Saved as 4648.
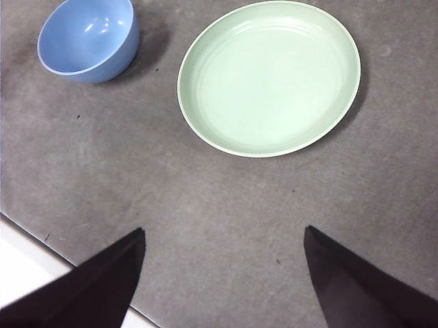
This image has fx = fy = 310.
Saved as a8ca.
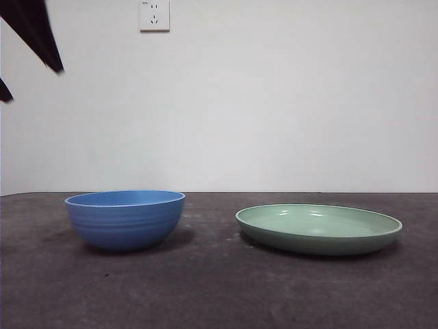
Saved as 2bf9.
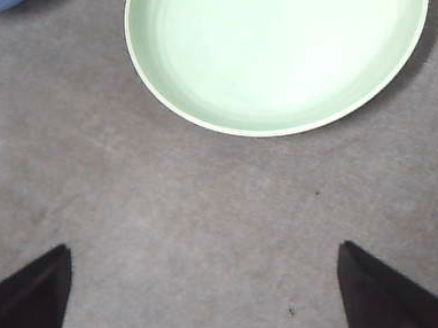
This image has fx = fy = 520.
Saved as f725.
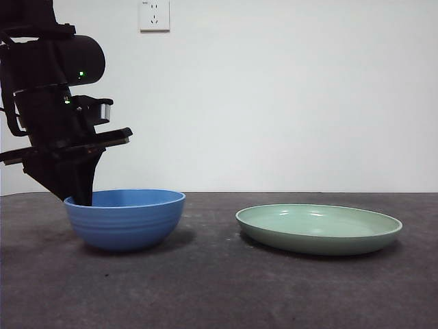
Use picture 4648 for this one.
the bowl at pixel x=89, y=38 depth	18 inches
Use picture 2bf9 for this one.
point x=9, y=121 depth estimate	15 inches
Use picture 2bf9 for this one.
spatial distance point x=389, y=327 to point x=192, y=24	12 inches
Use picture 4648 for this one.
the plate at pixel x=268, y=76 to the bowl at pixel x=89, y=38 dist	11 inches
